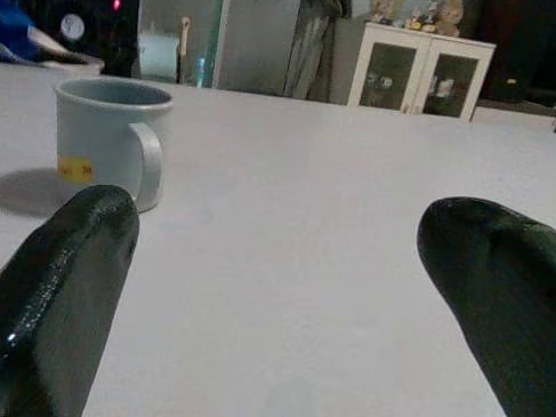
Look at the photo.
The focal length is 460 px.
> How far is the mug located at (111, 146) from where the picture was taken in meters? Just the number.
0.280
> How far is the spot at pixel (227, 347) from where the picture was taken in meters? Just the number.
0.211
> How far is the spot at pixel (158, 175) from where the picture was taken in meters? Just the number.
0.279
> How far is the spot at pixel (225, 358) from where the picture was taken in meters? Just the number.
0.205
> How far is the spot at pixel (537, 270) from where the picture was taken in meters? Just the number.
0.075
